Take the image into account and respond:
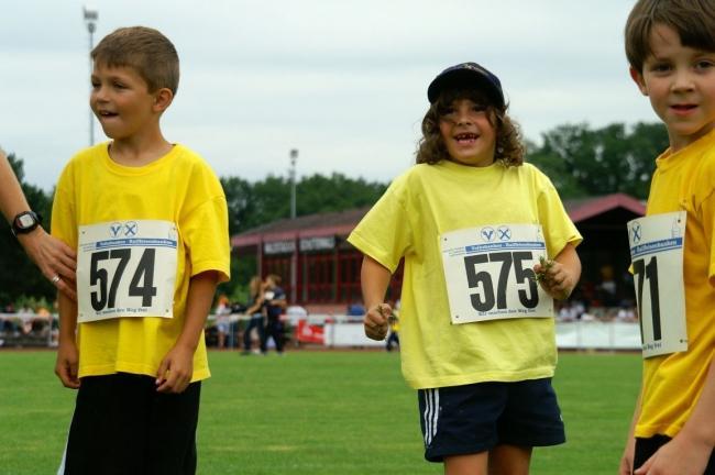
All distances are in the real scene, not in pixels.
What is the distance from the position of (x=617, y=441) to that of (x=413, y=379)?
6.66m

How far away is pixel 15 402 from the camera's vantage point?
15.6 m

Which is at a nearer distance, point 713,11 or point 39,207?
point 713,11

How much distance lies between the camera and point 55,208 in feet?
17.9

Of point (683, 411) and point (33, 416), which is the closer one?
point (683, 411)

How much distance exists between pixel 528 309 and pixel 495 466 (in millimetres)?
644

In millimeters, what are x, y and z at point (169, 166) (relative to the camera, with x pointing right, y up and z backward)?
(-662, 250, -5301)

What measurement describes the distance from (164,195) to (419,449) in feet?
20.5

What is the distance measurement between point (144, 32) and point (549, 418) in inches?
82.4

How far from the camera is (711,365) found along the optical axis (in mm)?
3309

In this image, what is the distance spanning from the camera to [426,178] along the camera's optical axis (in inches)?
230

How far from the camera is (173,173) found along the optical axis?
17.4ft

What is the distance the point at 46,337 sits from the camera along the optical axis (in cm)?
4316

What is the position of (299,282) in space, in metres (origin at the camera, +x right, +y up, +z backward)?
(-2.53, -1.95, -65.94)

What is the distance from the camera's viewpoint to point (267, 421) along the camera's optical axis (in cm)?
1345

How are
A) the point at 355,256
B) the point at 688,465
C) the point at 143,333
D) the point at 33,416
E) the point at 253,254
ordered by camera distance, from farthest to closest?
the point at 253,254
the point at 355,256
the point at 33,416
the point at 143,333
the point at 688,465

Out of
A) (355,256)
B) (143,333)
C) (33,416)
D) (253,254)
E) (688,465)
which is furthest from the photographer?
(253,254)

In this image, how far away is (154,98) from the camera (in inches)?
209

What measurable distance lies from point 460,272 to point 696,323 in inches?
85.1

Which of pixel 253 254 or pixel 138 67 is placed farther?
pixel 253 254

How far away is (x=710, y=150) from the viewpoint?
143 inches

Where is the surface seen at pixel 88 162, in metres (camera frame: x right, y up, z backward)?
(-0.96, 0.27, -5.38)

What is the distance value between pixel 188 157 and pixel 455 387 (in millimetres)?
1312
